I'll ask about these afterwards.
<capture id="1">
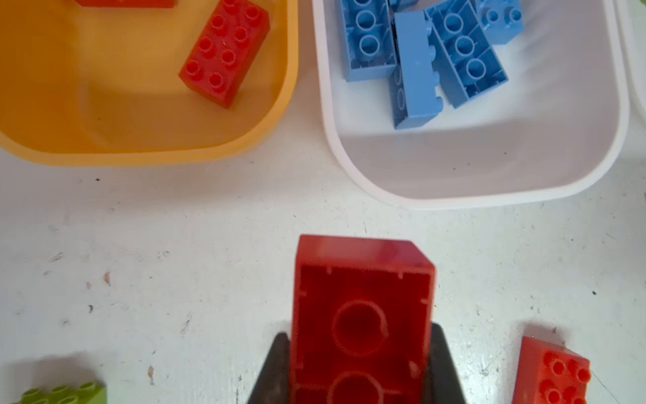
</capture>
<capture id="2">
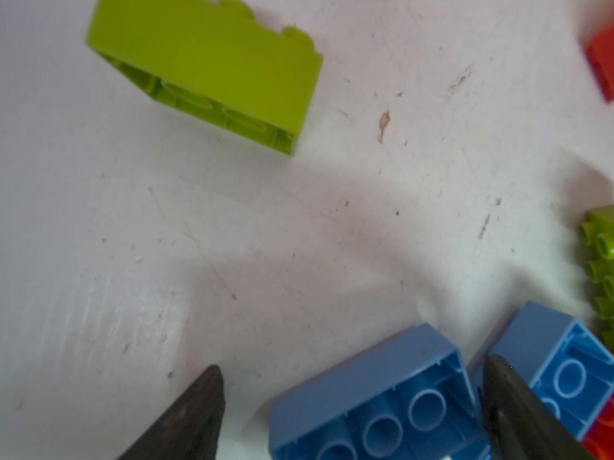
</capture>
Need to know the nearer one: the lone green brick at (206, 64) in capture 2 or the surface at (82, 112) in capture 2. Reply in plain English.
For the lone green brick at (206, 64) in capture 2 versus the surface at (82, 112) in capture 2, closer to the camera is the lone green brick at (206, 64) in capture 2.
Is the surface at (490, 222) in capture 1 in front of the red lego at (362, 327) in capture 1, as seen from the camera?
No
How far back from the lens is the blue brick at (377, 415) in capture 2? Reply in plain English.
The picture puts the blue brick at (377, 415) in capture 2 at a depth of 84 mm.
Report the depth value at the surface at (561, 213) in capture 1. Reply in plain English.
The camera sees the surface at (561, 213) in capture 1 at a depth of 239 mm.
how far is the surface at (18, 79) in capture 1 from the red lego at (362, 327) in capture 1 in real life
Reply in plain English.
The vector from the red lego at (362, 327) in capture 1 to the surface at (18, 79) in capture 1 has a length of 220 mm.
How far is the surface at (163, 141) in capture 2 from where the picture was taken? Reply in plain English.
The distance between the lens and the surface at (163, 141) in capture 2 is 94 mm.
